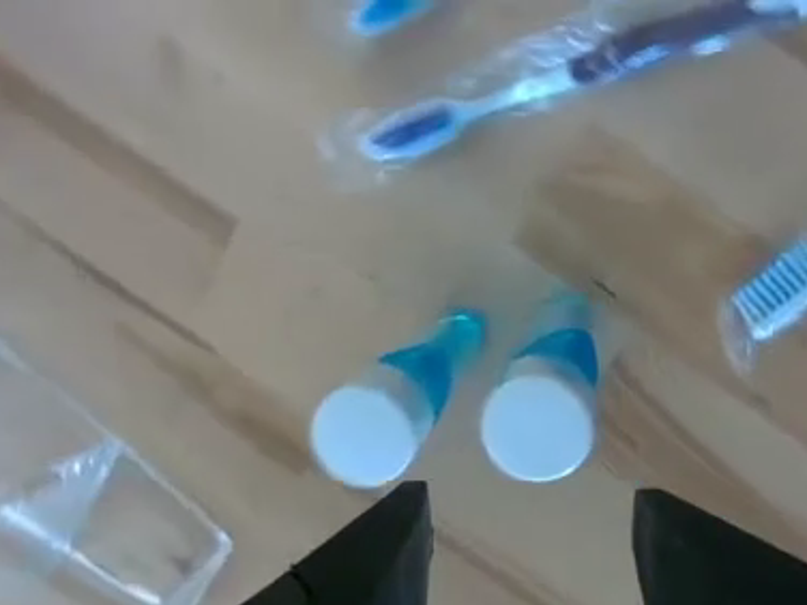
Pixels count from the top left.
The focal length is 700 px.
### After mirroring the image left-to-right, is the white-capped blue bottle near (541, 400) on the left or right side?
left

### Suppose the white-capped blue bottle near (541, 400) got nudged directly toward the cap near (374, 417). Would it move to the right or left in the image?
left

